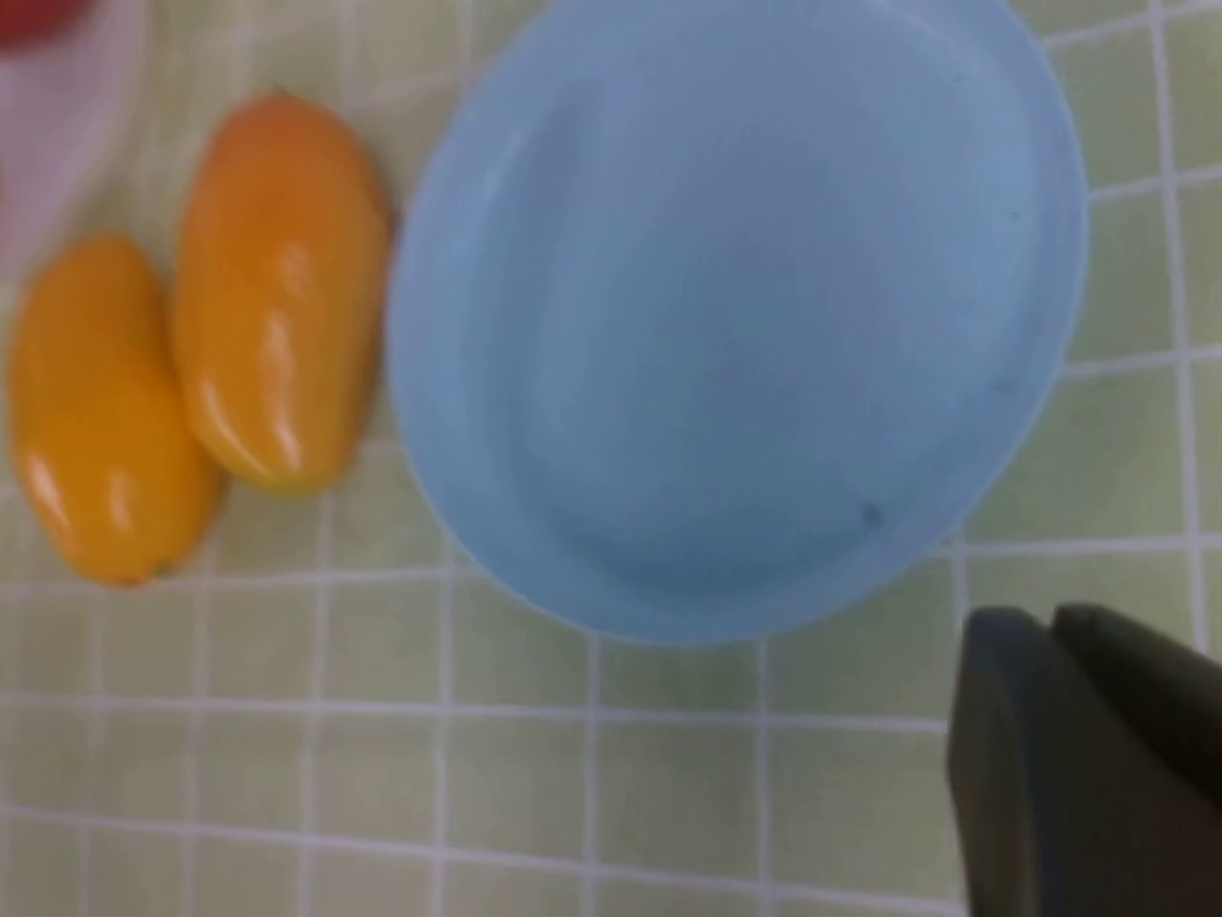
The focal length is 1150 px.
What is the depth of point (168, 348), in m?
0.37
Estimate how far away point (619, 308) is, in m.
0.33
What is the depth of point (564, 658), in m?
0.33
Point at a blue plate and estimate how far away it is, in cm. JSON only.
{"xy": [739, 272], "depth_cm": 31.7}
